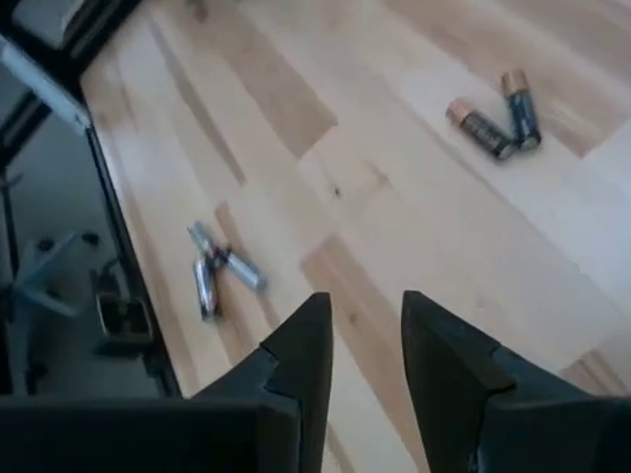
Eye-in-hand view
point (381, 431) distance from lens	24.8 cm.
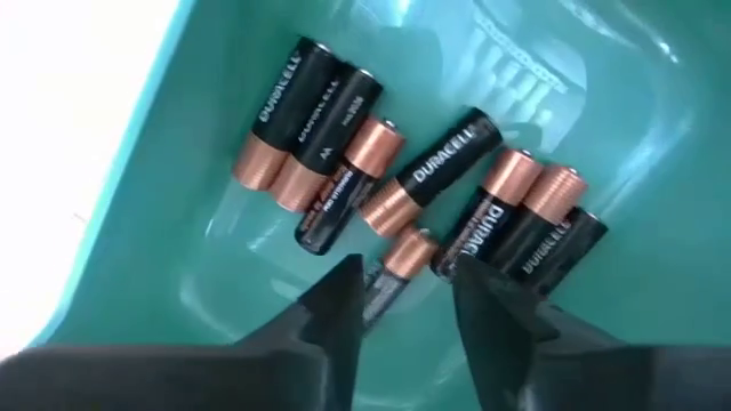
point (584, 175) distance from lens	12.0 cm.
